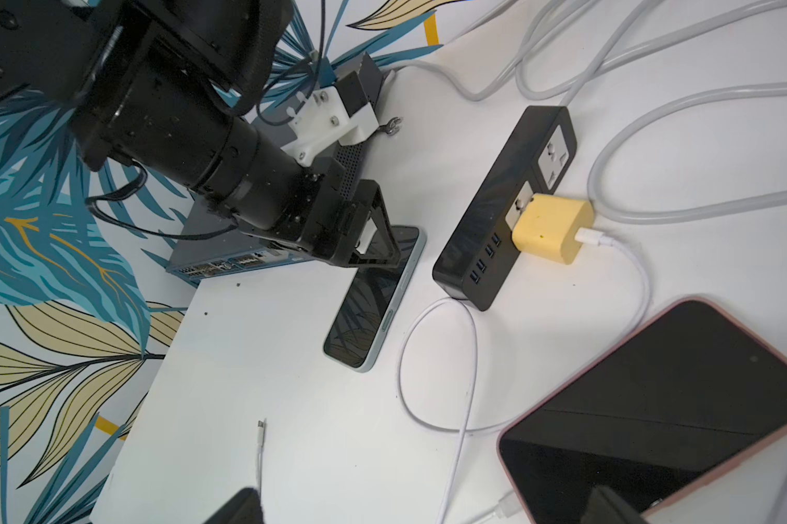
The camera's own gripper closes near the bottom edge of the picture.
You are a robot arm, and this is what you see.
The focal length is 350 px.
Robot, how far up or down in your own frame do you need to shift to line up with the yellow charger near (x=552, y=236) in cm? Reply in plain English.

1.8 cm up in the tool frame.

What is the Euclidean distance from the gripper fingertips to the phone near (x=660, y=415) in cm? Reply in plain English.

Close to 15.7 cm.

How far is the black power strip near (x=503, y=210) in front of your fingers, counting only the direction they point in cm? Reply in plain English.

19.7 cm or so.

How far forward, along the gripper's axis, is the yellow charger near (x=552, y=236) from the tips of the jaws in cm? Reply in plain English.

Roughly 18.1 cm ahead of the tips.

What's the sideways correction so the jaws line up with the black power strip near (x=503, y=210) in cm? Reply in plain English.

It comes to 5.8 cm to the right.

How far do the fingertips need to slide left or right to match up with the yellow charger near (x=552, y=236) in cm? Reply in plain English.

9.0 cm to the right or so.

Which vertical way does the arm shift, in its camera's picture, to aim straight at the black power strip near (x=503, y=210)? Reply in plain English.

The gripper should go up.

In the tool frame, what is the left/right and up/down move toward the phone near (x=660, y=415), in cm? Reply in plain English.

Move the gripper 12.6 cm to the right and 4.4 cm down.

